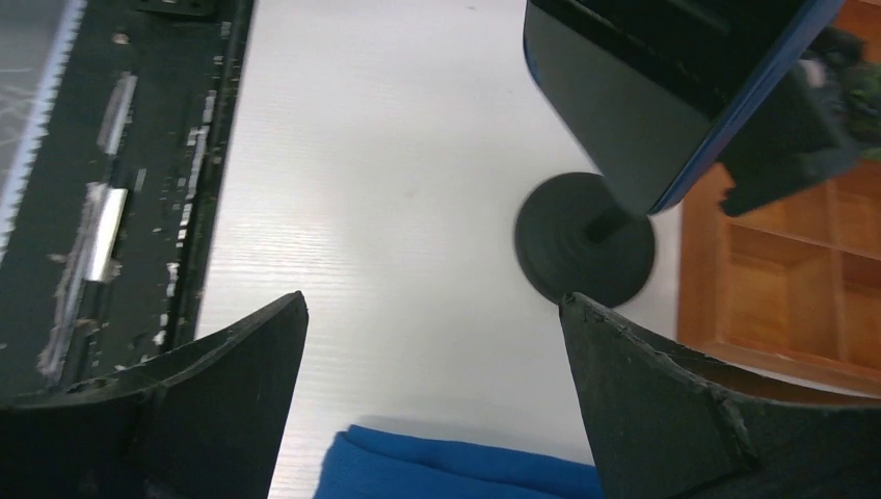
Prompt: Is the black stand located at x=582, y=243 less than 40 cm from the gripper's fingertips?
Response: Yes

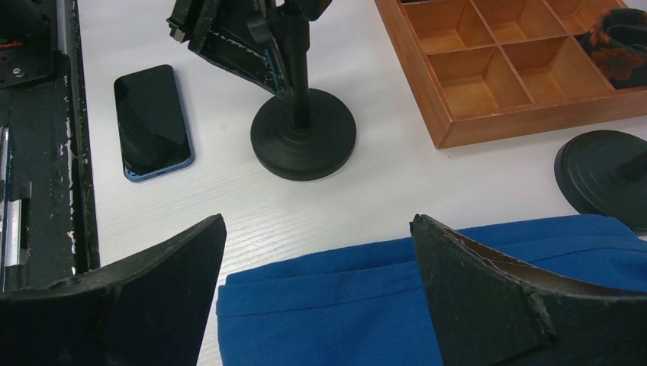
Prompt: Is the wooden tray located at x=506, y=79 less than 15 cm from the gripper's fingertips?
Response: No

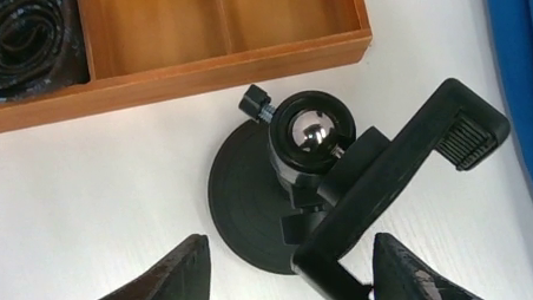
Prompt: Is the wooden tray located at x=172, y=19 less than 16 cm from the gripper's fingertips?
Response: No

